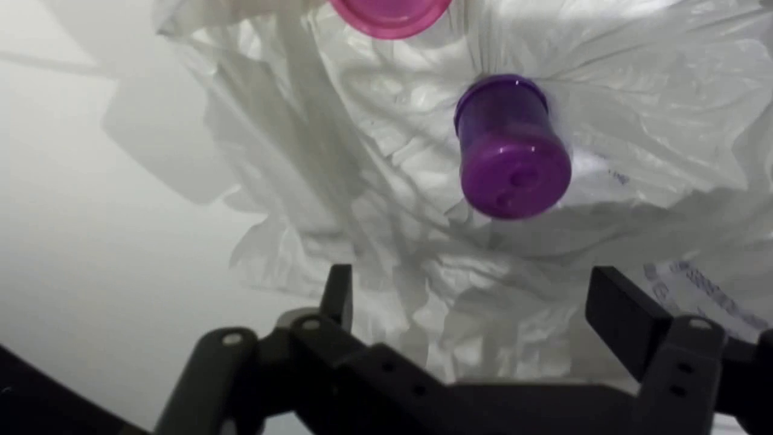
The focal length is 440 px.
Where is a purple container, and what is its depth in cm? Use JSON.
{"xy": [513, 150], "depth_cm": 17.8}
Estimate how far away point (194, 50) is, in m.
0.166
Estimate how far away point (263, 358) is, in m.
0.110
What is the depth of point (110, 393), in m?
0.540
